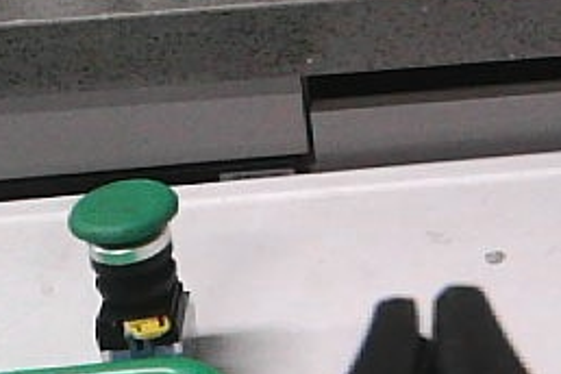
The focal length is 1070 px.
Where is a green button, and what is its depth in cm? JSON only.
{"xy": [125, 214], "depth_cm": 38.4}
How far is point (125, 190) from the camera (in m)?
0.40
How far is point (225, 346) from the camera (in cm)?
43.5
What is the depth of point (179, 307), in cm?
40.0
